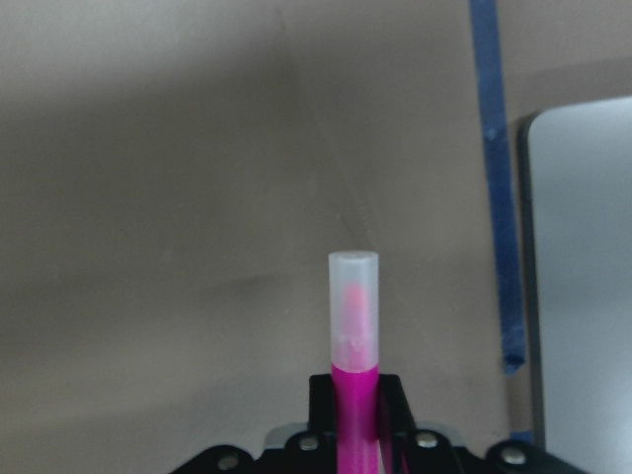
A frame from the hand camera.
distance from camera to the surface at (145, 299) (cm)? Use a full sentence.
The camera is separated from the surface at (145, 299) by 18.8 centimeters.
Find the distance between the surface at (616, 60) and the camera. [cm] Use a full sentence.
Along the camera's viewing axis, the surface at (616, 60) is 17.3 centimeters out.
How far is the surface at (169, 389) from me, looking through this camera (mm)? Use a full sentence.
The distance from the camera to the surface at (169, 389) is 197 millimeters.
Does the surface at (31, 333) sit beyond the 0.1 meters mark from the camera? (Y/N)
Y.
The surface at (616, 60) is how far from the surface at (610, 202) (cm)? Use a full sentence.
The vector from the surface at (610, 202) to the surface at (616, 60) has a length of 5.4 centimeters.
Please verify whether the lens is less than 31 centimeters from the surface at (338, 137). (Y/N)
Y.
